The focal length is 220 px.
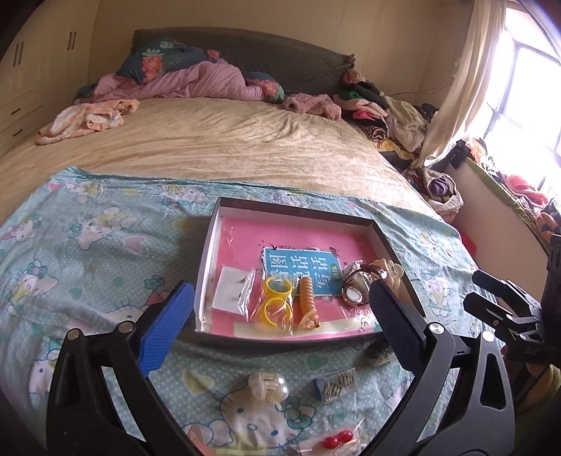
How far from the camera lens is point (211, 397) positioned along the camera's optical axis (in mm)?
153

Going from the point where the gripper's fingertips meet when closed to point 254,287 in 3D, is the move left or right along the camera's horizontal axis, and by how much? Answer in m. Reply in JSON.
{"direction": "left", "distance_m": 0.032}

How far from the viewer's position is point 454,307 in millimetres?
304

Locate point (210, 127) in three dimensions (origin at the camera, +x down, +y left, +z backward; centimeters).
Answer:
(-35.7, 25.6, -71.4)

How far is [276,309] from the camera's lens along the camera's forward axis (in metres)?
0.237

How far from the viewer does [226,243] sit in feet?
1.026

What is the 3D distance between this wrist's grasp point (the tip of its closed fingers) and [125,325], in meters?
0.092

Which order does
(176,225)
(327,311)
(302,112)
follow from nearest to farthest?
(327,311) → (176,225) → (302,112)

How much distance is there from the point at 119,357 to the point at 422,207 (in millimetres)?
804

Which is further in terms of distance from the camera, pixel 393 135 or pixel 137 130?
pixel 393 135

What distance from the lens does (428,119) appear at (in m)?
1.491

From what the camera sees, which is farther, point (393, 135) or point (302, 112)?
point (393, 135)

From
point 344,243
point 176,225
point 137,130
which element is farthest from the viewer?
point 137,130

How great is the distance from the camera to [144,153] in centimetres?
46.0

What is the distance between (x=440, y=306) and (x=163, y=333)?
429mm

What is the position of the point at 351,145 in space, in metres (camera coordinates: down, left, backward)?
(-0.374, -0.342, -0.946)

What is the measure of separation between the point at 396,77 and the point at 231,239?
254.7cm

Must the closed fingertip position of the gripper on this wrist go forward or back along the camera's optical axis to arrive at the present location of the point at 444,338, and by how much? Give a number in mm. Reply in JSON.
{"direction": "back", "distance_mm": 77}

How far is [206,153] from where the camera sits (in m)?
0.536

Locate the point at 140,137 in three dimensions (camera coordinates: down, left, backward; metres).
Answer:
(-0.274, 0.442, -0.541)

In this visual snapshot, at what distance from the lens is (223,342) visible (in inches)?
7.04

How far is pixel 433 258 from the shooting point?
41.9cm

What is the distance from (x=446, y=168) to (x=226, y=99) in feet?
6.392

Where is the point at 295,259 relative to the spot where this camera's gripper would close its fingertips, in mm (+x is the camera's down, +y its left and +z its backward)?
(18, -23, -188)

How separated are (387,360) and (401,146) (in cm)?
176.5

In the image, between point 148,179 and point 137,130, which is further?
point 137,130

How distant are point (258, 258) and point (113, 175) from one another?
1.207 feet
